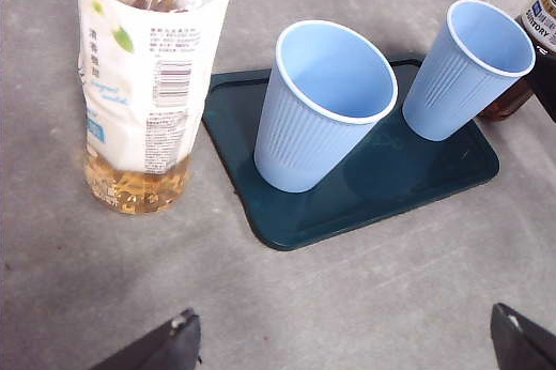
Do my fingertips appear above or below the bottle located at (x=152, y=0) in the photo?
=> The fingertips appear below the bottle located at (x=152, y=0) in the photo.
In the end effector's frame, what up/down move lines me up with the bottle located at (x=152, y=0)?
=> Move the gripper 3.1in up.
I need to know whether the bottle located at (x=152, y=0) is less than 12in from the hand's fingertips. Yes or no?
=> yes
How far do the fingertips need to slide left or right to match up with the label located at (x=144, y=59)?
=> Close to 3.5in to the left.
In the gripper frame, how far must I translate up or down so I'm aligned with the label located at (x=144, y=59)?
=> A correction of 2.2in up.
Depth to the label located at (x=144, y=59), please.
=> Depth: 8.4in.
